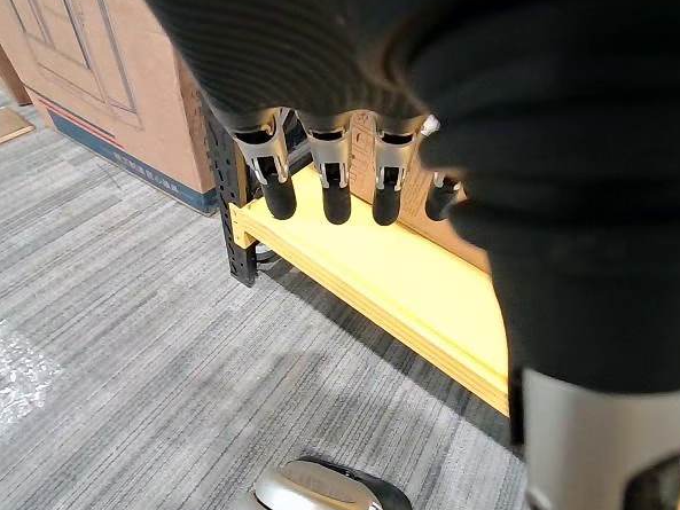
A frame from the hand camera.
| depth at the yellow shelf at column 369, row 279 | 18.7 in |
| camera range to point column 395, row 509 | 19.2 in |
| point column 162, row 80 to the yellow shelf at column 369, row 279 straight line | 19.0 in |
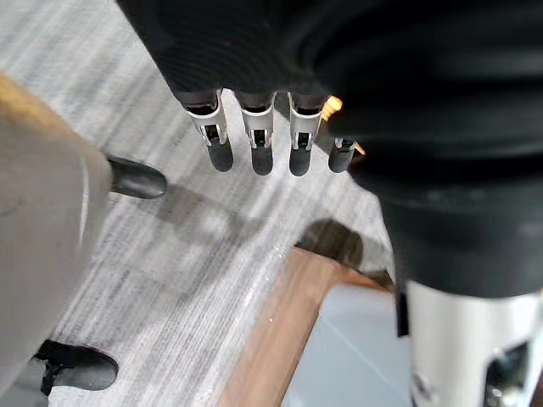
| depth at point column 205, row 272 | 22.0 in |
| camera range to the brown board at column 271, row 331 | 21.5 in |
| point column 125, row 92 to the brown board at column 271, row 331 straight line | 21.8 in |
